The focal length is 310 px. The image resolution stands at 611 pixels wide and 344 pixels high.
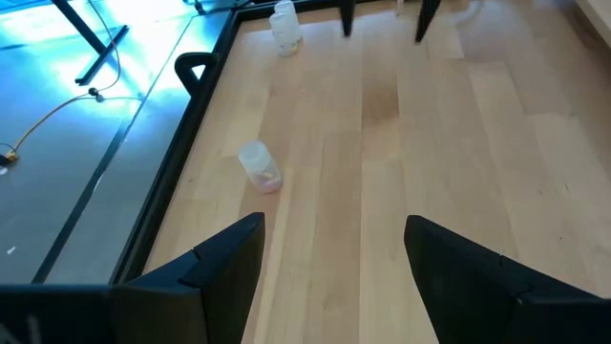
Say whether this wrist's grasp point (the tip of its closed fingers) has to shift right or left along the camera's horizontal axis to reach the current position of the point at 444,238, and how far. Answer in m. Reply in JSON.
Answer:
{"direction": "right", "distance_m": 0.026}

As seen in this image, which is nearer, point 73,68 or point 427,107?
point 427,107

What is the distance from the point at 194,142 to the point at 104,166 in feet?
5.623

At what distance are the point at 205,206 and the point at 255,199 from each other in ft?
0.211

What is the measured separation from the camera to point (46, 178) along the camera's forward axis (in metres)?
1.861

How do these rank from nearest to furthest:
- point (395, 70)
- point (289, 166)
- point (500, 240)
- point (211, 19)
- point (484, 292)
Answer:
point (484, 292), point (500, 240), point (289, 166), point (395, 70), point (211, 19)

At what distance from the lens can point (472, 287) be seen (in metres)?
0.069

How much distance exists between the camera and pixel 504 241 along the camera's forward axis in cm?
28.4

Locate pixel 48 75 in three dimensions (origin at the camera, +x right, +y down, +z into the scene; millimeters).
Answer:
(-2236, -859, 2629)

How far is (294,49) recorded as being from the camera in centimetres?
52.5

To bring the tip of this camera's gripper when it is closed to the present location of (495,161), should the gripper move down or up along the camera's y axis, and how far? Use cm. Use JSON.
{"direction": "up", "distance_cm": 3.3}

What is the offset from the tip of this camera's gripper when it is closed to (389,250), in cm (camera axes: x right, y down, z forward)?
(7.0, 5.5, 19.3)

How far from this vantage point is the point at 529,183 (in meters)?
0.310

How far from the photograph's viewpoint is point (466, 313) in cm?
7.1

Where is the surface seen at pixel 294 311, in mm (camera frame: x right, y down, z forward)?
(-13, 128, 289)

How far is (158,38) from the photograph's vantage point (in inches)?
102.76

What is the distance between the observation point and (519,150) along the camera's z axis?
0.334 metres

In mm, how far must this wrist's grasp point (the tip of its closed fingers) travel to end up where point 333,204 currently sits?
236

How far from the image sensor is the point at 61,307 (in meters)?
0.035

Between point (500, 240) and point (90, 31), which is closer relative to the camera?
point (500, 240)

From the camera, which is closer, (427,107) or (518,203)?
(518,203)

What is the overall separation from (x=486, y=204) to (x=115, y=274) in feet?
1.302

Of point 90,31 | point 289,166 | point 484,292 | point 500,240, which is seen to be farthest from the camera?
point 90,31

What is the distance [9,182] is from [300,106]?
2365 millimetres

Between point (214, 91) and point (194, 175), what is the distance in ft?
0.556

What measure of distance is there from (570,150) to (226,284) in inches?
15.36

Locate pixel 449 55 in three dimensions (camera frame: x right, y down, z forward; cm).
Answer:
(20.3, -17.1, 44.2)
